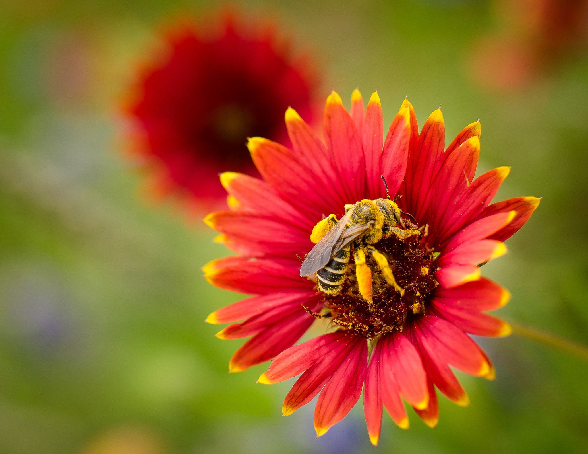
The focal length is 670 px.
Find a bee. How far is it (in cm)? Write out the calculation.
Location: (361, 238)
Edge pixels: (316, 281), (397, 206)
Span in pixels = √((397 - 316)² + (281 - 206)²) = 110 px
Real span ≈ 1.4 cm
Distance from the camera = focal length × real span / span in pixels = 670 × 1.4 / 110 = 8.5 cm
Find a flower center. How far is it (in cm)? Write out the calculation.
Location: (384, 295)
Edge pixels: (340, 325), (433, 251)
Span in pixels = √((433 - 340)² + (325 - 251)²) = 119 px
Real span ≈ 1.6 cm
Distance from the camera = focal length × real span / span in pixels = 670 × 1.6 / 119 = 9.0 cm
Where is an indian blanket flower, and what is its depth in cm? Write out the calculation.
Location: (369, 296)
Edge pixels: (371, 440), (377, 96)
Span in pixels = √((377 - 371)² + (440 - 96)²) = 344 px
Real span ≈ 4.4 cm
Distance from the camera = focal length × real span / span in pixels = 670 × 4.4 / 344 = 8.6 cm
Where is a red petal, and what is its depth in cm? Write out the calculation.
Location: (424, 164)
Edge pixels: (413, 214), (437, 109)
Span in pixels = √((437 - 413)² + (214 - 109)²) = 108 px
Real span ≈ 1.3 cm
Distance from the camera = focal length × real span / span in pixels = 670 × 1.3 / 108 = 8.1 cm
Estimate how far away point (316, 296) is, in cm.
9.6
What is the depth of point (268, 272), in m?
0.09
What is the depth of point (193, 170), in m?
0.14
